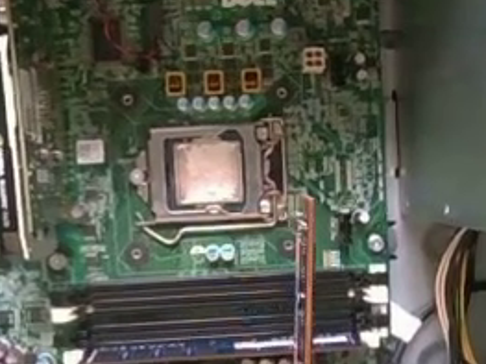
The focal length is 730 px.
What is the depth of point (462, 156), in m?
0.277
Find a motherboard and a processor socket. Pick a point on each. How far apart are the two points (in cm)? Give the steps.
Motherboard: at (108, 121), depth: about 35.8 cm
Processor socket: at (211, 174), depth: about 35.6 cm
Offset across the image: about 5.7 cm
Depth offset = 35.8 - 35.6 = 0.2 cm
Distance = sqrt(offset across the image^2 + depth offset^2) = sqrt(5.7^2 + 0.2^2) = 5.7 cm
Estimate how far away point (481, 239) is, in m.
0.377
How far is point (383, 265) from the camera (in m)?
0.368
